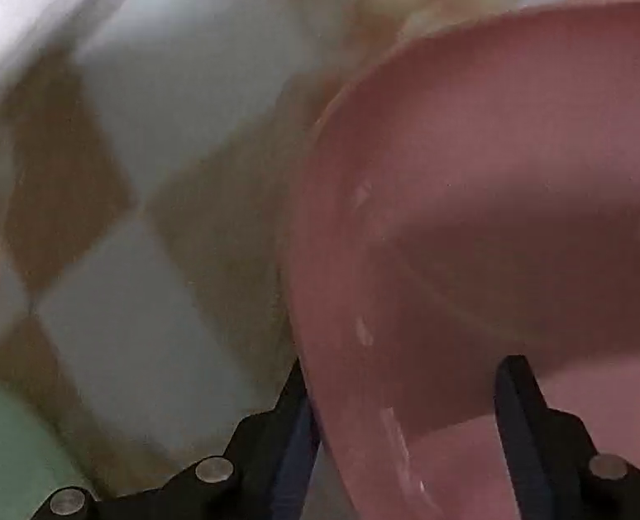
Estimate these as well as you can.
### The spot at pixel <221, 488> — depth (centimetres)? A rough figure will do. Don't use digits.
Seven centimetres

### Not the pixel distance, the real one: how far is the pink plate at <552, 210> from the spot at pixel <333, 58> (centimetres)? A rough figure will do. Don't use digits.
Seven centimetres

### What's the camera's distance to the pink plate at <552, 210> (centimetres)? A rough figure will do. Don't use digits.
Twelve centimetres

